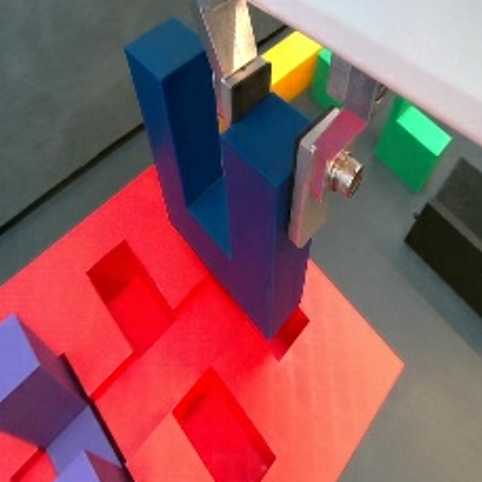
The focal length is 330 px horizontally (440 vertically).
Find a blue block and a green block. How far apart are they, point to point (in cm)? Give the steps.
Blue block: at (32, 396), depth ≈ 16.9 cm
Green block: at (411, 146), depth ≈ 34.3 cm
Offset in the image plane ≈ 31.5 cm
Depth offset = 34.3 - 16.9 = 17.4 cm
Distance = sqrt(offset in the image plane^2 + depth offset^2) = sqrt(31.5^2 + 17.4^2) = 36.0 cm
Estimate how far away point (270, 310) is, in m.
0.177
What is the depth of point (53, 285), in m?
0.238
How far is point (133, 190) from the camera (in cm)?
27.4
